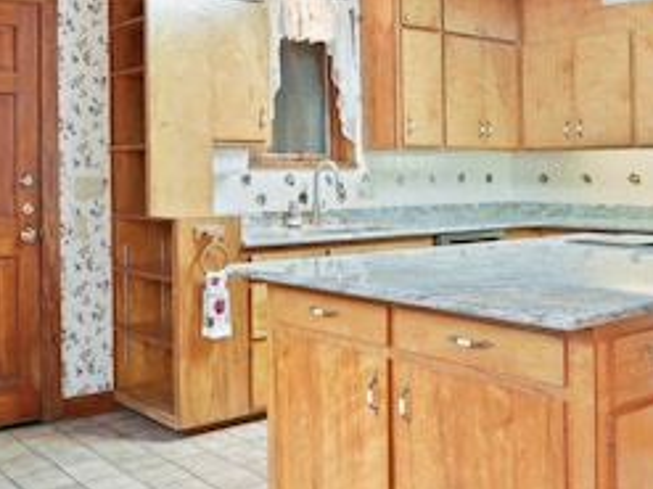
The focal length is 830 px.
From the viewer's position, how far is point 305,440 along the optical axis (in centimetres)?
278

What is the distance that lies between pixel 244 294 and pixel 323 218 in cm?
118

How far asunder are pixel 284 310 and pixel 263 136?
1844 mm

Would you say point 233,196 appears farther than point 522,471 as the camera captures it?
Yes

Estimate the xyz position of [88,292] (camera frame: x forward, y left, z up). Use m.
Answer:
(4.18, 1.23, -0.24)

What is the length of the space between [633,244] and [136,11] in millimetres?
2592

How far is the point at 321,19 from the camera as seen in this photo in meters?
5.11

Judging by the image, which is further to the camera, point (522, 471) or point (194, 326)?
point (194, 326)

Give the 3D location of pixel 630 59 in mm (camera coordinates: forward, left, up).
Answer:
(5397, -1883, 1178)

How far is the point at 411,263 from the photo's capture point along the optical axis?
9.84 feet

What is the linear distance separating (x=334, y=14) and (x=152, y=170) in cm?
191

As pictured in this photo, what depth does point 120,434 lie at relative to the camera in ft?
12.9

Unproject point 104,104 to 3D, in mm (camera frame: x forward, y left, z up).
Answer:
(4173, 1164, 733)

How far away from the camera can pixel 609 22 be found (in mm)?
5478

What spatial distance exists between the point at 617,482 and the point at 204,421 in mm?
2320

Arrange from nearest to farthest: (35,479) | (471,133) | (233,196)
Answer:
(35,479) → (233,196) → (471,133)

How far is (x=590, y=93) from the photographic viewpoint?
5.61 meters

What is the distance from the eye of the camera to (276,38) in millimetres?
4878

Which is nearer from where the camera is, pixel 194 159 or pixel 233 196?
pixel 194 159

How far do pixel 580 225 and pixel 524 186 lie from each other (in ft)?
2.04

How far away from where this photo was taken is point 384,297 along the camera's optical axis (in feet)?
7.60

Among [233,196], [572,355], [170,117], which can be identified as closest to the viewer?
[572,355]

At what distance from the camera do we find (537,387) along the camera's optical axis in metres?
2.12
